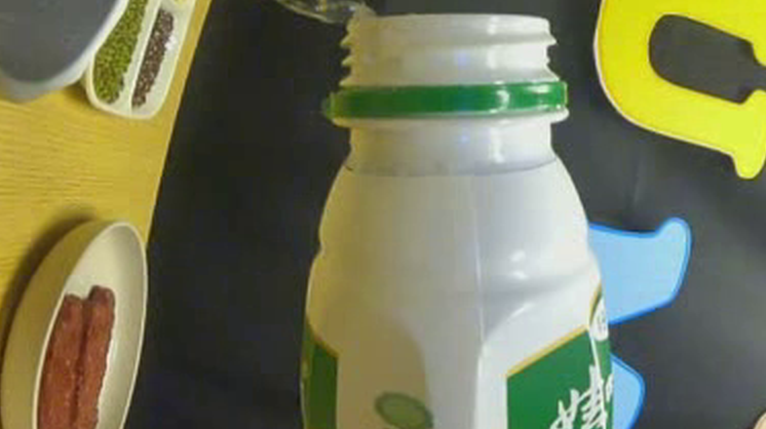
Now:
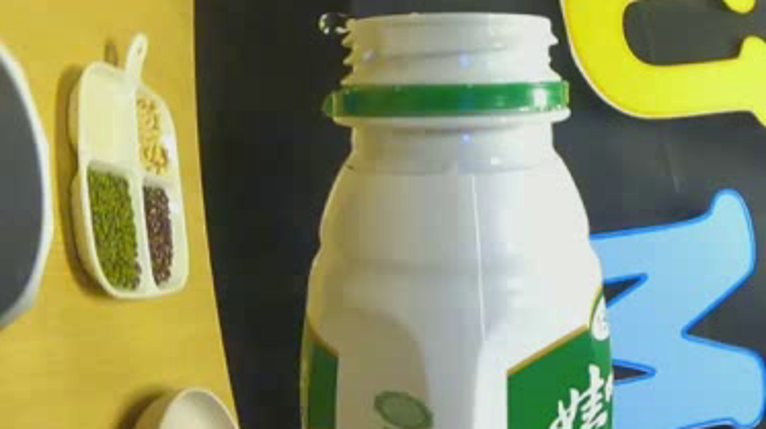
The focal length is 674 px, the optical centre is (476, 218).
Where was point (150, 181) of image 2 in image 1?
[166, 5]
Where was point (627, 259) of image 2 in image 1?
hidden
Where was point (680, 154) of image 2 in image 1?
[650, 171]
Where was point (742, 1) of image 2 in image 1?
out of view
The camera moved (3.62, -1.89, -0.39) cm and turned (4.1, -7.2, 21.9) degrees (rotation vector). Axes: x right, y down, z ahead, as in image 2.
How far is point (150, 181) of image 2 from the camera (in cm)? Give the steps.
Same point in image 1: (166, 5)
Lens distortion: too large to triangulate
Depth by eye ≈ 52.2 cm
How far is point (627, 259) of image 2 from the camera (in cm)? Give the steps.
Same point in image 1: hidden, so can't triangulate
Depth by eye ≈ 84.9 cm
